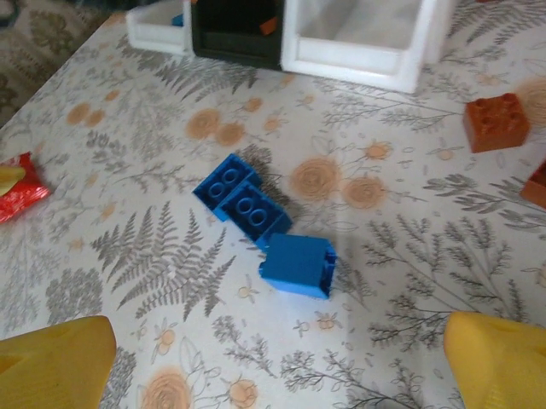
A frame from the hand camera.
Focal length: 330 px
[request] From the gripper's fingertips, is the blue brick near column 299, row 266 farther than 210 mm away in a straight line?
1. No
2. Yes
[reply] 1.
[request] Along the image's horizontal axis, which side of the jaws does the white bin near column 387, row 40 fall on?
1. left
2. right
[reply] 2.
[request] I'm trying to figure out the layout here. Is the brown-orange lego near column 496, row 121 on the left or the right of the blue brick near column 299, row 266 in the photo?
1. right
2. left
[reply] 1.
